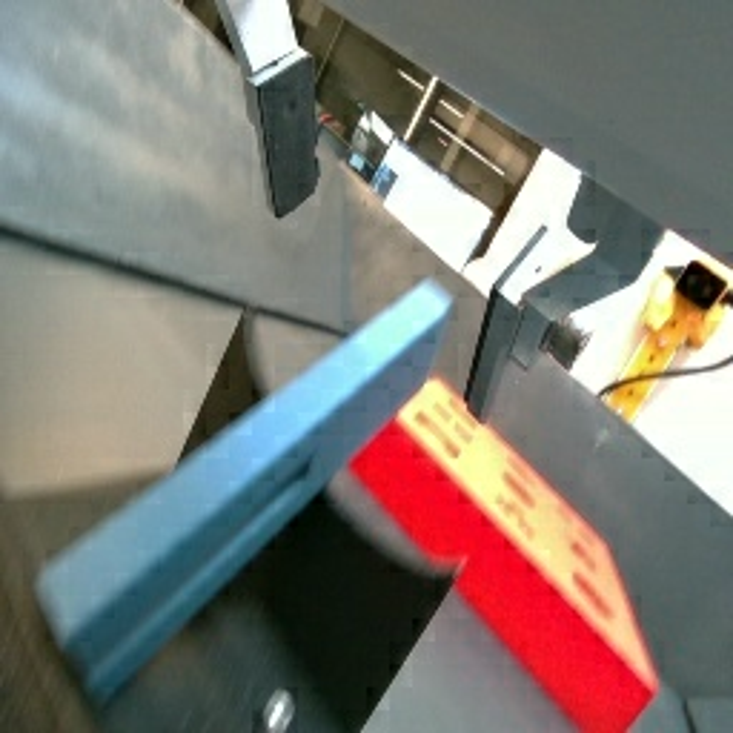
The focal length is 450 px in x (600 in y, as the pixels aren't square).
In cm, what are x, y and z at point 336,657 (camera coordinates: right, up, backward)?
(-0.8, -8.2, -16.7)

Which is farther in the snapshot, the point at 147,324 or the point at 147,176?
the point at 147,176

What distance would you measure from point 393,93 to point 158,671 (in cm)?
334.3

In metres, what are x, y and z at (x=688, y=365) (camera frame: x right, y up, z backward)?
(0.412, 0.001, -0.551)

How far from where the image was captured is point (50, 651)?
0.10m

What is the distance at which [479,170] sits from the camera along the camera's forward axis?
9.492ft

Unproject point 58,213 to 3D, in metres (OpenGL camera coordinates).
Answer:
(-0.198, 0.076, -0.292)

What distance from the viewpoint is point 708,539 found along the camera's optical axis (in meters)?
0.47

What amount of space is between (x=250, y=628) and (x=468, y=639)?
0.548 ft

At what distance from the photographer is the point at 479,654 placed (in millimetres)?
280

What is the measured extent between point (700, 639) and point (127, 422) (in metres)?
0.56

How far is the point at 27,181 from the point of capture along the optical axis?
0.909 ft

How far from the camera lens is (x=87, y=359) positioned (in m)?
0.24

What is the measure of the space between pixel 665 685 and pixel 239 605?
0.49 m

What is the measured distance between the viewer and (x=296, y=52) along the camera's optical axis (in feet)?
0.46

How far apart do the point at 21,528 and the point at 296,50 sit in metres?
0.15

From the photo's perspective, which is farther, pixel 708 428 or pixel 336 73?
pixel 336 73

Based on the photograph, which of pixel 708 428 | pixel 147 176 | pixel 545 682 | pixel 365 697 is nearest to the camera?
pixel 365 697

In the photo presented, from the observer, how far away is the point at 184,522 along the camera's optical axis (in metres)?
0.11

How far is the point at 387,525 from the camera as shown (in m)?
0.32

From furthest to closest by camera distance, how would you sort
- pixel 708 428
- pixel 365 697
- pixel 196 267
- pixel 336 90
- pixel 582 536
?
pixel 336 90 → pixel 708 428 → pixel 582 536 → pixel 196 267 → pixel 365 697

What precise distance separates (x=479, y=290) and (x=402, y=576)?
1.603ft
